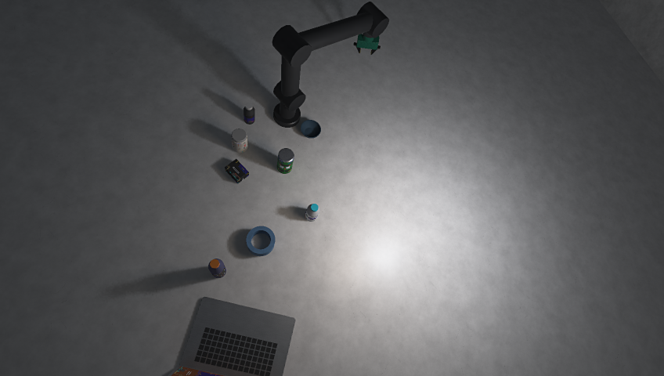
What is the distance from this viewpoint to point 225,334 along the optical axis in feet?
4.25

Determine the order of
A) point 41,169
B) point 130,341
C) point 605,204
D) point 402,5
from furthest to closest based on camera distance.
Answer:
point 402,5
point 605,204
point 41,169
point 130,341

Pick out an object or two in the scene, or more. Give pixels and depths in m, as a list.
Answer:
- bottle (217, 268): 1.253 m
- jar (239, 140): 1.487 m
- laptop (236, 341): 1.292 m
- bowl (310, 128): 1.688 m

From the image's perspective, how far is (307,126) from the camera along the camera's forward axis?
1.69 metres

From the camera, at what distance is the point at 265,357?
1.29 metres

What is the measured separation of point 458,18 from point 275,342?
203.1cm

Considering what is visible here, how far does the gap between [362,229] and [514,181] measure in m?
0.84

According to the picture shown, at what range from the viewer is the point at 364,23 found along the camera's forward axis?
143.0cm

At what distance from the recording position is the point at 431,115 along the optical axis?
185.6 centimetres

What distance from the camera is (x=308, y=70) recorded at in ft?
5.96

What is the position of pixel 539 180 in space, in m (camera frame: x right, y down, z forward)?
(1.047, -0.037, 1.830)

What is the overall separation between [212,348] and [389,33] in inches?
69.46

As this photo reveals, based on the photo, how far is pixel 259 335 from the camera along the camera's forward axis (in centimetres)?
131.5

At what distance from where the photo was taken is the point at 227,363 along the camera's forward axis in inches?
49.70

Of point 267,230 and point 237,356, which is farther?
point 267,230

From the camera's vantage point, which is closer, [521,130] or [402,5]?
[521,130]

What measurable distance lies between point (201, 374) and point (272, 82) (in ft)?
4.12

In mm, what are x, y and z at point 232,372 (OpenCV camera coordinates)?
(-345, 637, 1255)
